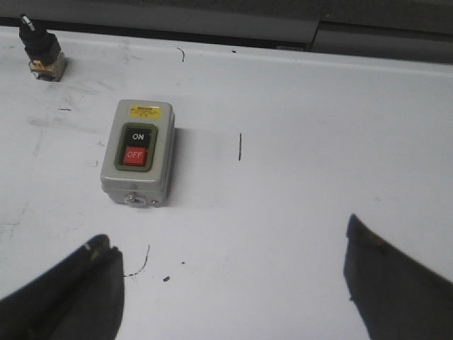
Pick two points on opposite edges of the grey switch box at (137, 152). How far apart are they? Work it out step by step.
True size ≈ 10.6 cm
Edges: (131, 206), (144, 101)
Size in pixels = √((144 - 131)² + (206 - 101)²) = 106 px
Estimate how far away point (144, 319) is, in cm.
29.9
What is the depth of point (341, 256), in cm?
33.9
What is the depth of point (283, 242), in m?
0.342
